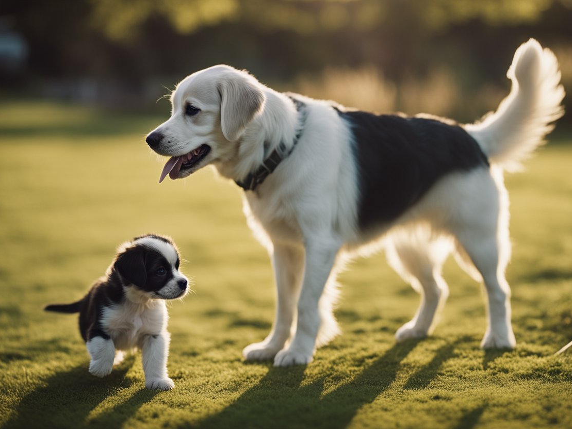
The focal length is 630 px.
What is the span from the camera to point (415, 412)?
9.22 ft

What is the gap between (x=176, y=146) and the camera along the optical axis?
3.33m

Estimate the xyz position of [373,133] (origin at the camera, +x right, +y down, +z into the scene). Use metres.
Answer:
(0.54, -0.50, 3.85)

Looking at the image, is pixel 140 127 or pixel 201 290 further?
pixel 140 127

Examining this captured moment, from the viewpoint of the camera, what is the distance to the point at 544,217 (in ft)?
25.7

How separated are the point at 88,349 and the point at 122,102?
82.7 ft

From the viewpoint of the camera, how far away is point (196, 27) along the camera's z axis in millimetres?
29838

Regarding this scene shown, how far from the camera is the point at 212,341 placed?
4223 mm

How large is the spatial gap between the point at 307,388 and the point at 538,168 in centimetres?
947

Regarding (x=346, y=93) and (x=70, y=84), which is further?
(x=70, y=84)

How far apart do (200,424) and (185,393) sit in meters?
0.42

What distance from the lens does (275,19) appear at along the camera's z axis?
3283cm

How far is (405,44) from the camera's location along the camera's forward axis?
24.0 meters

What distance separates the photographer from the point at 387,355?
3760mm

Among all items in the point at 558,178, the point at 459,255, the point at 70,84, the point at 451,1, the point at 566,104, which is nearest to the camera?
the point at 459,255

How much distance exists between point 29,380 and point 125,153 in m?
11.9

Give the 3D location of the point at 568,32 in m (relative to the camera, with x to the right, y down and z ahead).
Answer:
(11.74, -7.57, 25.86)

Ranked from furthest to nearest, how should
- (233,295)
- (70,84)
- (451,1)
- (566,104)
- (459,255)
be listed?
(70,84) → (451,1) → (566,104) → (233,295) → (459,255)

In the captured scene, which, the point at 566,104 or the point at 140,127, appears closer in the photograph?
the point at 566,104

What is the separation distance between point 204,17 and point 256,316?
20137 mm

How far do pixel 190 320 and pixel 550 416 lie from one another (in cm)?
281

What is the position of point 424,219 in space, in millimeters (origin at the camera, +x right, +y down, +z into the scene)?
(901, 35, 4060)

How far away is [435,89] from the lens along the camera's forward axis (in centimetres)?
1575
